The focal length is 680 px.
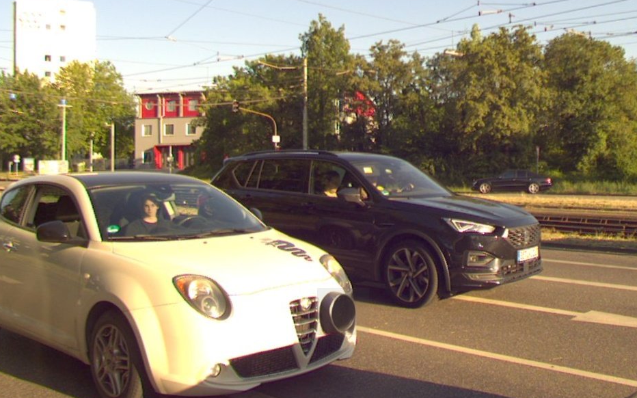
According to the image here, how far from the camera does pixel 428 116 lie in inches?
2424

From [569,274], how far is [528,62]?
41.6 m

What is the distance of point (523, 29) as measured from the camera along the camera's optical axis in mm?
45848

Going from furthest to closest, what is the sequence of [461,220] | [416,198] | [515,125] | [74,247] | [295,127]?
[295,127] > [515,125] > [416,198] > [461,220] > [74,247]

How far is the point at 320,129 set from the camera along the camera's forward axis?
6271 centimetres

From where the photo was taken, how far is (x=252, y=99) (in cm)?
6481

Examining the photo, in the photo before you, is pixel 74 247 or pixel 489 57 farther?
pixel 489 57

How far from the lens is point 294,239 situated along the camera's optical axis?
5.16 metres

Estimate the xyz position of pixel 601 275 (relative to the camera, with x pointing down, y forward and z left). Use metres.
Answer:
(1.01, 8.92, -3.80)

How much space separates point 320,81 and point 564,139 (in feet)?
74.8

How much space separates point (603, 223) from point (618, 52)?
32769 mm

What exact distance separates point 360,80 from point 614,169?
68.6 feet

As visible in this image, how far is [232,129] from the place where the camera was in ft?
234

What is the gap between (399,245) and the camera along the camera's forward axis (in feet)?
23.2

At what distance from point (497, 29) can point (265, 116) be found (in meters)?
26.8

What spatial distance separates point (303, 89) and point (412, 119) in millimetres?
10384

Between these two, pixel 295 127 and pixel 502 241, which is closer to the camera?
pixel 502 241

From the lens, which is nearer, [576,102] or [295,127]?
[576,102]

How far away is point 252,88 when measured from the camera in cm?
6482

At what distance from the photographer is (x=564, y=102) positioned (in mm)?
47432

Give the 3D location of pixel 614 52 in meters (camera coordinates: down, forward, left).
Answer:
(-10.11, 46.27, -21.08)

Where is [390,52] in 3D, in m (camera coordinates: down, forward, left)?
(-11.82, 55.89, -6.08)

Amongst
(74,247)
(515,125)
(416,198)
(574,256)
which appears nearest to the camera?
(74,247)
